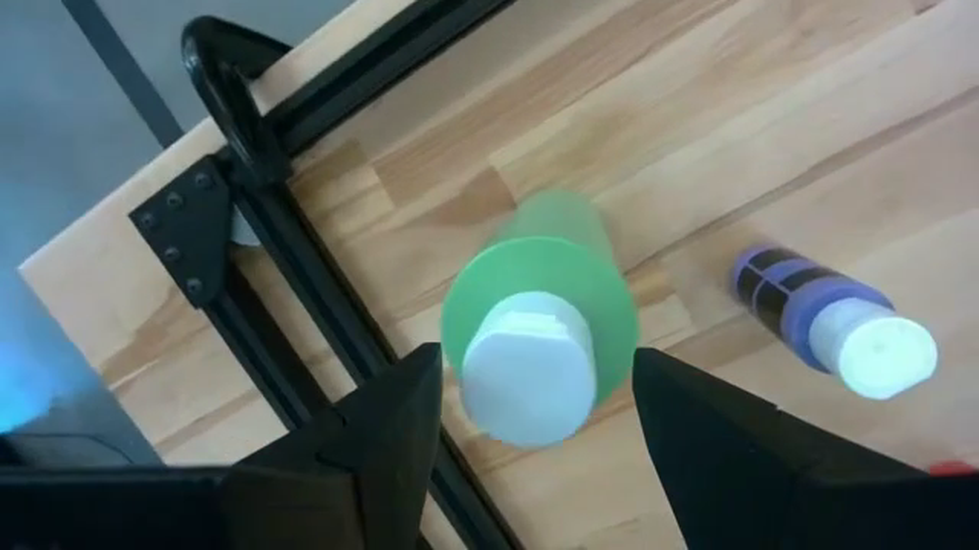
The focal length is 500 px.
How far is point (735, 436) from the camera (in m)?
0.069
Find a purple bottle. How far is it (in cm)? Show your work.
Location: (831, 315)
Edge pixels: (807, 364), (854, 282)
Size in pixels = √((854 - 807)² + (364 - 282)²) = 95 px
Real size ≈ 3.2 cm
Depth = focal length × real size / size in pixels = 500 × 3.2 / 95 = 16.8 cm
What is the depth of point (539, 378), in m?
0.094
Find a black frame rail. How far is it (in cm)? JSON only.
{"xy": [239, 176], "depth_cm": 23.9}
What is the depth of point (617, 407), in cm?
26.8
